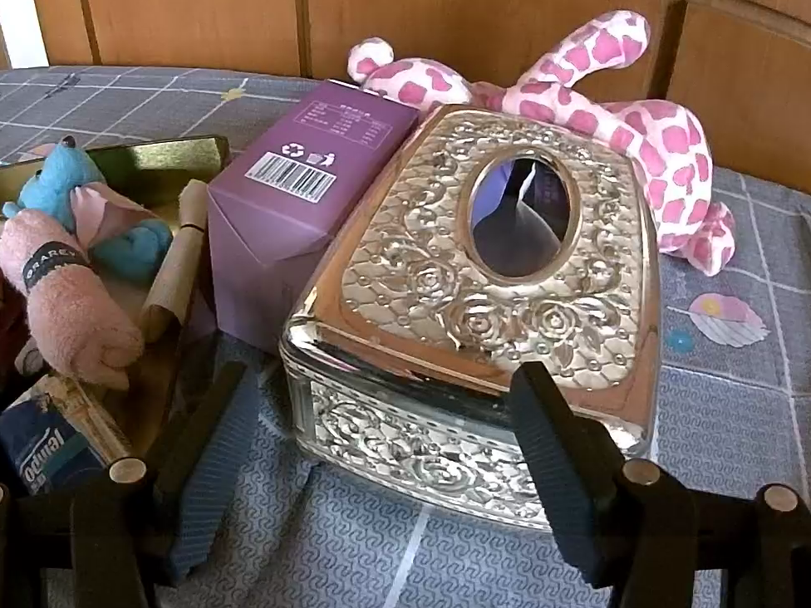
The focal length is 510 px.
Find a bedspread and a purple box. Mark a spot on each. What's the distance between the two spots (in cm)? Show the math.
Bedspread: pixel (308, 599), depth ~ 16.2 cm
Purple box: pixel (290, 190), depth ~ 20.7 cm
Offset in the image plane ~ 16.2 cm
Depth offset = 20.7 - 16.2 = 4.5 cm
Straight-line distance = sqrt(offset in the image plane**2 + depth offset**2) = sqrt(16.2**2 + 4.5**2) = 16.8 cm
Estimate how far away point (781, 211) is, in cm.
37.0
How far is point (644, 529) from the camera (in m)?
0.058
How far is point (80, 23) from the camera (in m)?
0.659
